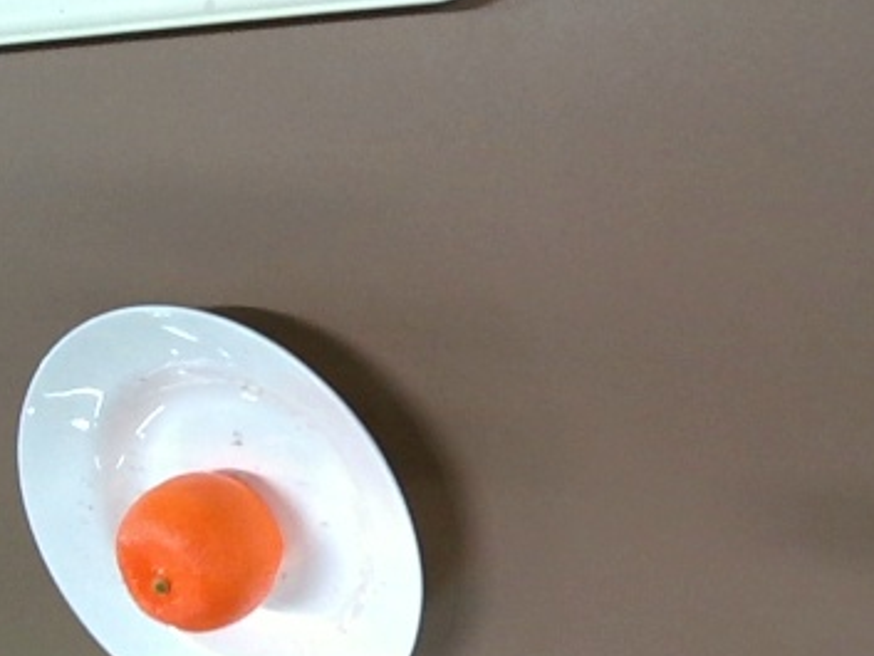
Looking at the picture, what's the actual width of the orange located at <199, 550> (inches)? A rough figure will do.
3 in, roughly.

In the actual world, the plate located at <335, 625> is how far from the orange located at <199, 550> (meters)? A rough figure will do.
It comes to 0.08 m.

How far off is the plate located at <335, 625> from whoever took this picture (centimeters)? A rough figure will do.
Somewhere near 47 cm.

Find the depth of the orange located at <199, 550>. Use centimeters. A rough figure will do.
I'd say 42 cm.

